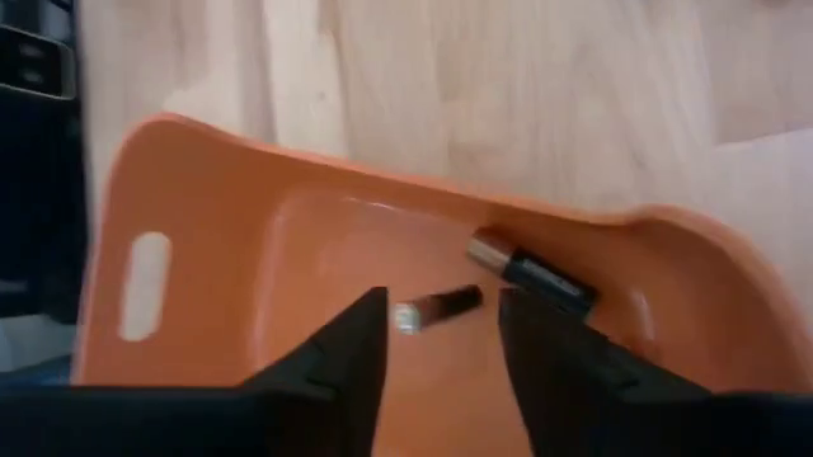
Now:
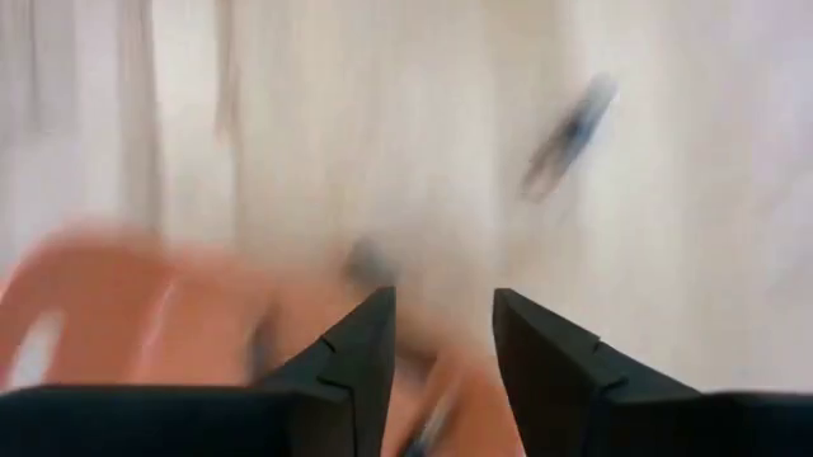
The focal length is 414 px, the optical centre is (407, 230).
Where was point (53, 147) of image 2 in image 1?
[196, 100]
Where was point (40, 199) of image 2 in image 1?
hidden
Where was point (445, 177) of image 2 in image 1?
[599, 30]
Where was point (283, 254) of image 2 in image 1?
[394, 171]
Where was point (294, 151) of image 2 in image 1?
[398, 47]
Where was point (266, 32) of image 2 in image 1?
out of view
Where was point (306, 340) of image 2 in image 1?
[424, 274]
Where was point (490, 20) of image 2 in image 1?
out of view
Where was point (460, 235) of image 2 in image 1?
[630, 110]
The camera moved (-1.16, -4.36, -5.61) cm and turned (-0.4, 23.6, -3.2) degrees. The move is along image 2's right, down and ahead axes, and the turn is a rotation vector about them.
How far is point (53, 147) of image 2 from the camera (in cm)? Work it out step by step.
Match in image 1: (196, 100)
Lens distortion: small
Without the rotation = (196, 100) rotated by (0.4, -23.6, 3.2) degrees = (-85, 22)
Parallax in x = -85 - 53 = -138 px
Pixels from centre = -85 - 407 = -492 px
Depth = (focal length * move right - pixels from centre * move ahead) / parallax = (414 * (-1.16) - (-492) * (-5.61)) / (-138) = (-480.24 - 2760.12) / (-138) = -3240.36 / (-138) = 23.5 cm
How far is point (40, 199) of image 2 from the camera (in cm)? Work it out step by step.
Match in image 1: hidden, so can't triangulate
Depth ~ 23.5 cm
